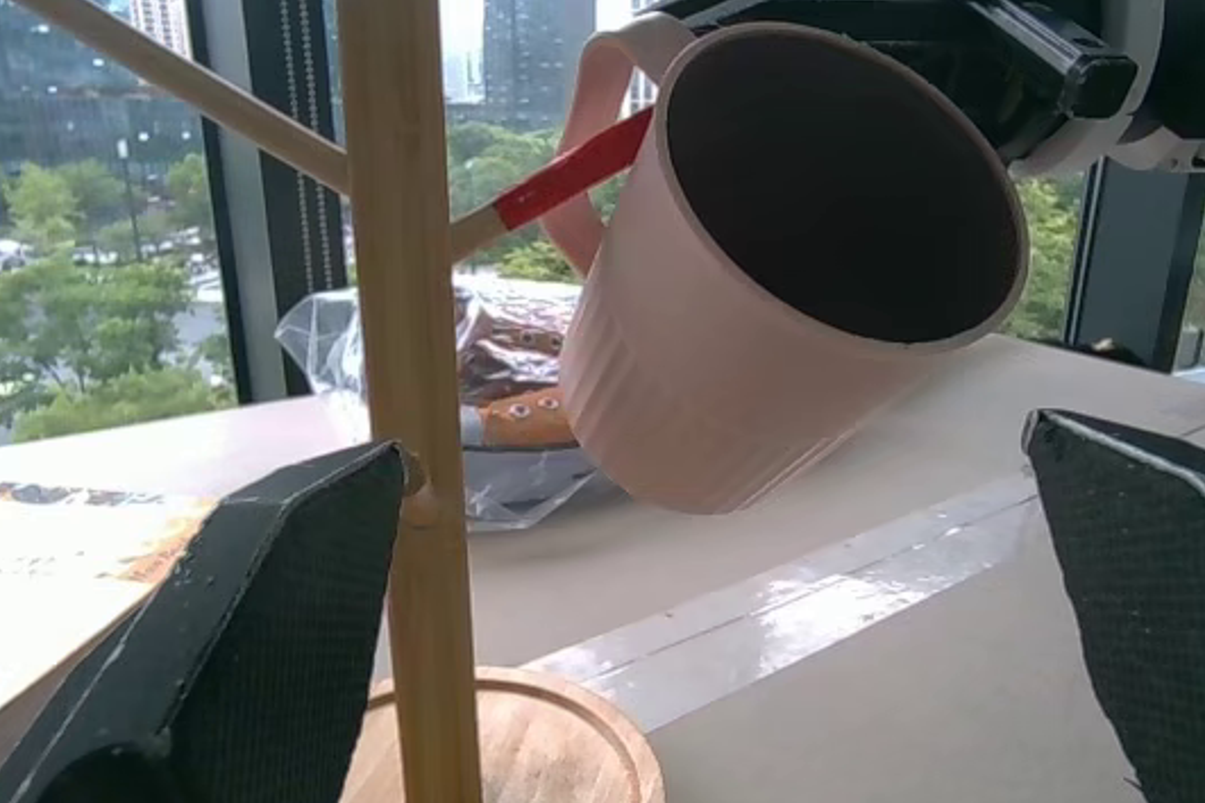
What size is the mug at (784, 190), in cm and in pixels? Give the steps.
True span ≈ 9.1 cm
Edges: (561, 357), (927, 84)
Apparent span = sqrt((927 - 561)^2 + (357 - 84)^2) = 457 px
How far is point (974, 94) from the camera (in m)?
0.196
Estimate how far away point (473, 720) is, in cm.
23.9
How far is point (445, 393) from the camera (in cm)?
20.5
